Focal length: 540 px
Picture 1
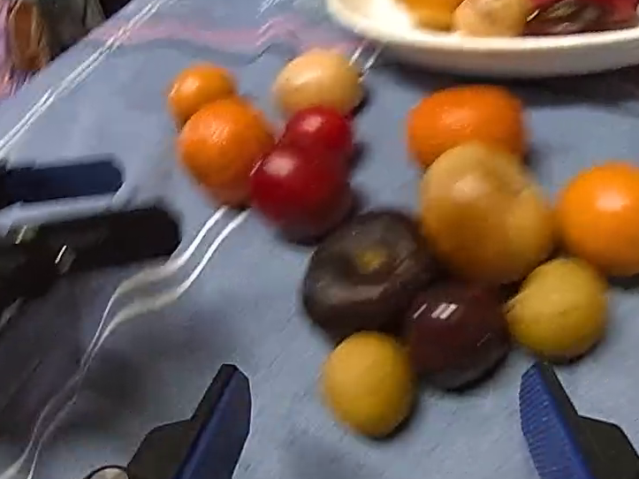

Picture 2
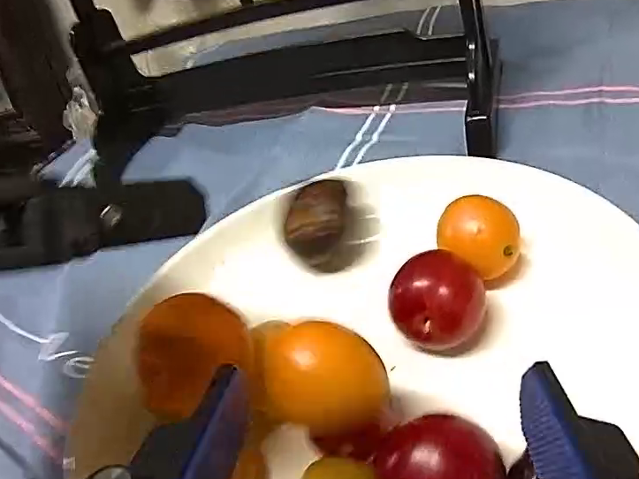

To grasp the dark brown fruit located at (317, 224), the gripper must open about 3.4 centimeters.
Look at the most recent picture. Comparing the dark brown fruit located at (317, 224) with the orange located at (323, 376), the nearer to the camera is the orange.
